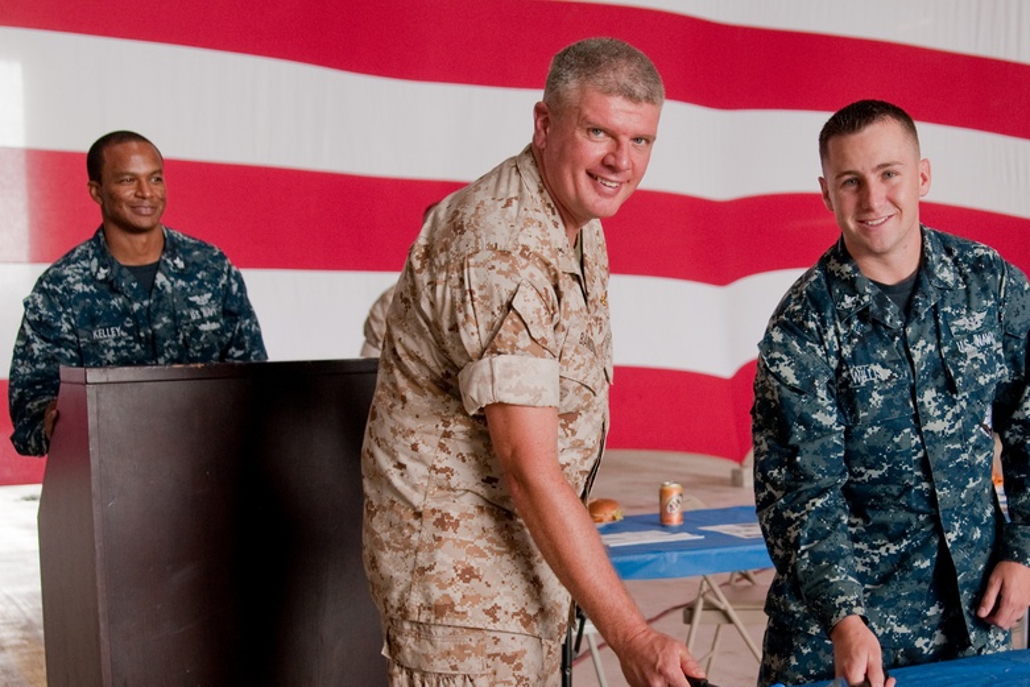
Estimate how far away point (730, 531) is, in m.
3.783
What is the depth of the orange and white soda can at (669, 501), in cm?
392.8
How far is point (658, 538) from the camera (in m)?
3.672
